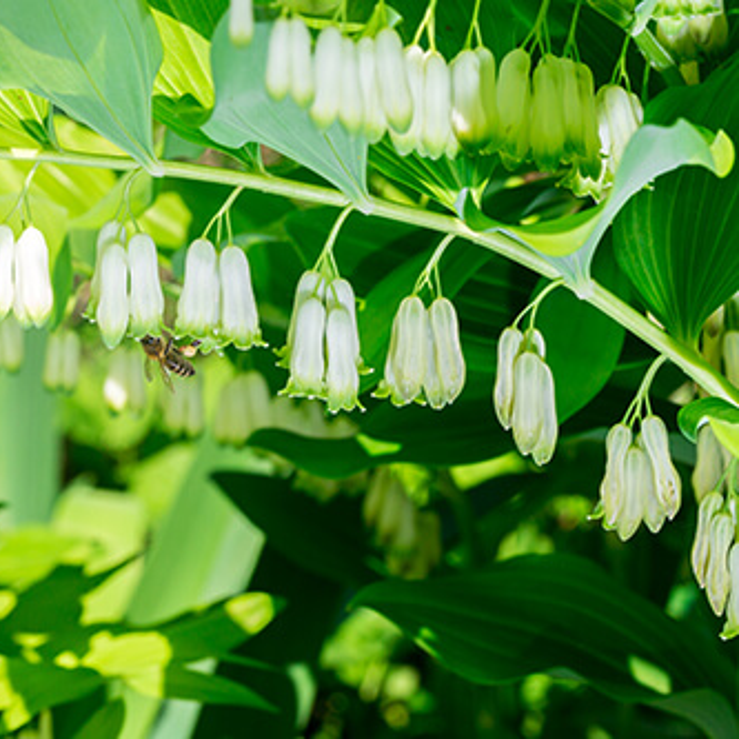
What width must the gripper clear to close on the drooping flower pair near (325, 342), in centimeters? 1.5 cm
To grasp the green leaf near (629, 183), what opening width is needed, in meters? 0.036 m
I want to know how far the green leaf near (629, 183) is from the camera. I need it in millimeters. 284 mm
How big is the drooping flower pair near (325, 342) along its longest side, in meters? 0.026 m
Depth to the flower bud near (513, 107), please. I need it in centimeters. 31.6 cm
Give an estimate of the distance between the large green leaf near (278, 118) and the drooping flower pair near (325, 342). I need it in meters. 0.050 m
